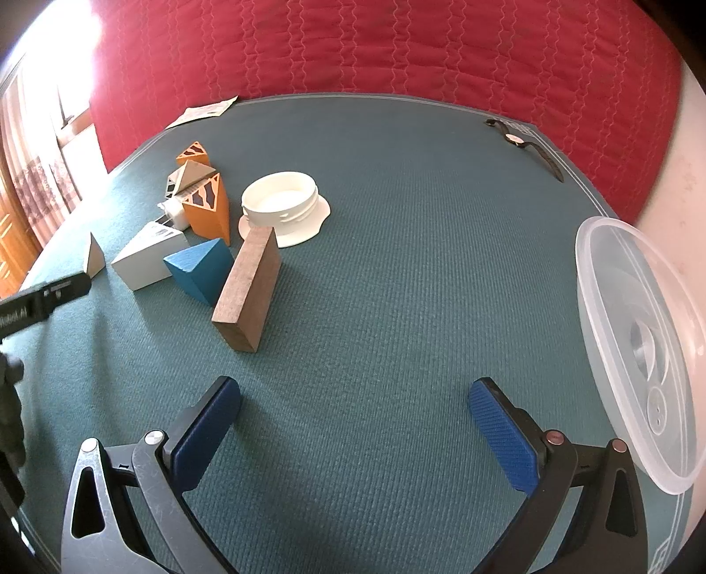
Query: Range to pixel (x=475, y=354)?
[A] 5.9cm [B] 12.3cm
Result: B
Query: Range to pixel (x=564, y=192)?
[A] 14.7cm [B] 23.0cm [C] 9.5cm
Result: B
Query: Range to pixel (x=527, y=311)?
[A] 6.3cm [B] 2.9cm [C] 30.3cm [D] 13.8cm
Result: D
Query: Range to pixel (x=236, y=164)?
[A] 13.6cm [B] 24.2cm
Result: B
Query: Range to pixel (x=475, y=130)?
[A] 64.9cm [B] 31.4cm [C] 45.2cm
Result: B
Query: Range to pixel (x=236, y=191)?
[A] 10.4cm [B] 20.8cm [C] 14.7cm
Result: B
